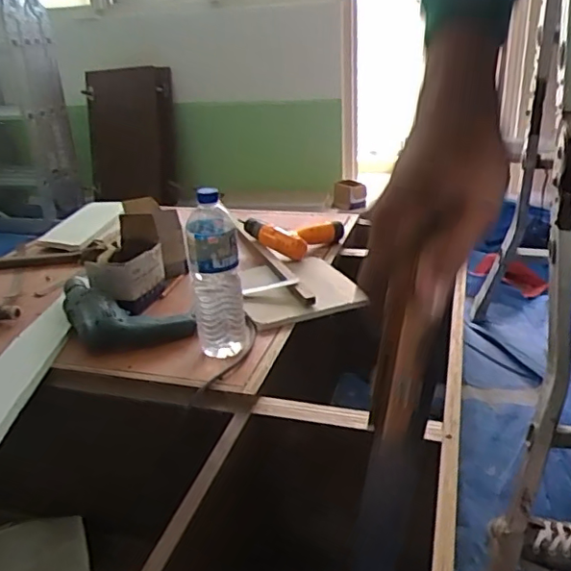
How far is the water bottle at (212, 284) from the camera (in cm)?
88.8
